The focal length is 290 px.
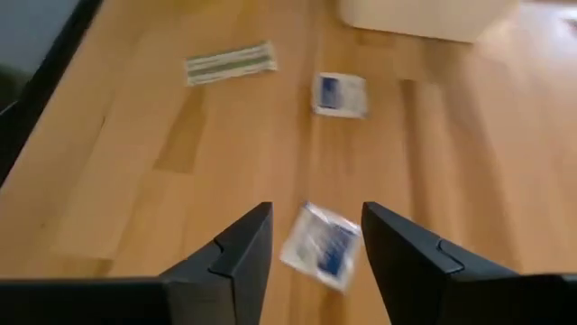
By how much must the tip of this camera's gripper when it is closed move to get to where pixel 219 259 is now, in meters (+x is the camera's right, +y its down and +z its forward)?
(-0.027, 0.003, -0.045)

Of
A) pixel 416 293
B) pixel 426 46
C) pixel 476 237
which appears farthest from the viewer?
pixel 426 46

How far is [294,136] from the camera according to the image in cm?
25.9

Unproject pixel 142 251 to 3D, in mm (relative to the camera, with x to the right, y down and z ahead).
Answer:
(-107, 63, 207)

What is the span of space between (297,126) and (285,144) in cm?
2.1

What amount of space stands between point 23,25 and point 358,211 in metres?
0.358

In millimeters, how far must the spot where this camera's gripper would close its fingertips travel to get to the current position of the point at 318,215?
125

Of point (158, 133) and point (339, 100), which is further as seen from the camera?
point (339, 100)

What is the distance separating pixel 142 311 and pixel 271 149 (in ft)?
0.713

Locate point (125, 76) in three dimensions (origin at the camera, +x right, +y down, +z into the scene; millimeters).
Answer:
(-155, -79, 268)

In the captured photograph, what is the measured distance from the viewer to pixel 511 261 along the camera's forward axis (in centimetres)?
23.2

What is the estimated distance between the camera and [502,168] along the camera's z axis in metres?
0.268

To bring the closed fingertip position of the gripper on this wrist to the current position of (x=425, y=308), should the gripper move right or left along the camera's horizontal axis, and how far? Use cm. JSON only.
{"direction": "right", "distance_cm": 1.9}

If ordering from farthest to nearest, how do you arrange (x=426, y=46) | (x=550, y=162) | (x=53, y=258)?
1. (x=426, y=46)
2. (x=550, y=162)
3. (x=53, y=258)

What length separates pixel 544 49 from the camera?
34.5 cm

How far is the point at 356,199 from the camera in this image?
0.787 ft

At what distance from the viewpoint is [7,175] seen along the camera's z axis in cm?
21.9

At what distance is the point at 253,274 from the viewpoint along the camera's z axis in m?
0.075

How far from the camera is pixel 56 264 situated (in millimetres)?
197

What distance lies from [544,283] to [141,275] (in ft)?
0.727

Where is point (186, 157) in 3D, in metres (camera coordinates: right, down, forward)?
(-0.088, -0.004, 0.240)

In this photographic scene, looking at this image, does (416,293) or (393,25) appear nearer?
(416,293)

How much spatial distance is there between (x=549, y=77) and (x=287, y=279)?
1.188ft

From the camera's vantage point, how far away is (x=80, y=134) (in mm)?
239

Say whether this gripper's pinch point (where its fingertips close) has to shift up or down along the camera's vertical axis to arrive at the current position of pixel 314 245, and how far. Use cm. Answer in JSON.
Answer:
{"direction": "down", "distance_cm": 4.4}

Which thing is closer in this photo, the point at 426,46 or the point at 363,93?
the point at 363,93
